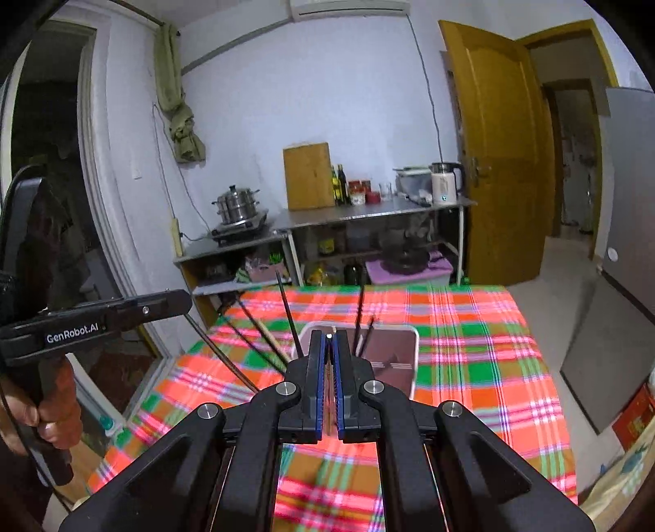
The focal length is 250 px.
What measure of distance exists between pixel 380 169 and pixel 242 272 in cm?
114.8

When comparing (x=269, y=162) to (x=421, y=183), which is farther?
(x=269, y=162)

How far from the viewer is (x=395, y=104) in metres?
1.405

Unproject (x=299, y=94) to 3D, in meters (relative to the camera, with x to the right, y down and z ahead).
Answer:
(-0.180, -1.228, 1.392)

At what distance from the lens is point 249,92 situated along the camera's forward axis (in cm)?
136.6

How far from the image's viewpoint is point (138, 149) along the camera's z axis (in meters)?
1.010

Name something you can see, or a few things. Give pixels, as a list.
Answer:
- dark chopstick (220,353)

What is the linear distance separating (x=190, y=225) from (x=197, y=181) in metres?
0.358

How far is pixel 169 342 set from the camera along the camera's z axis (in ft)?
4.256

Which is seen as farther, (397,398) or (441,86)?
(441,86)

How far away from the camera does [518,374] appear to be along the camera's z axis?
0.998ft

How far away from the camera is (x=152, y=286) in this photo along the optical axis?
3.827 feet

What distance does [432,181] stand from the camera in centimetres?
130.3

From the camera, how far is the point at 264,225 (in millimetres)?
1526

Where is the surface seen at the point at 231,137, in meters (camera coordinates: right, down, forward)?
(-0.668, -0.969, 1.506)

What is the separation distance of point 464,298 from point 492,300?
0.247ft

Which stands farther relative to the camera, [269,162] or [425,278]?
[269,162]

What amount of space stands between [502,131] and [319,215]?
4.450ft
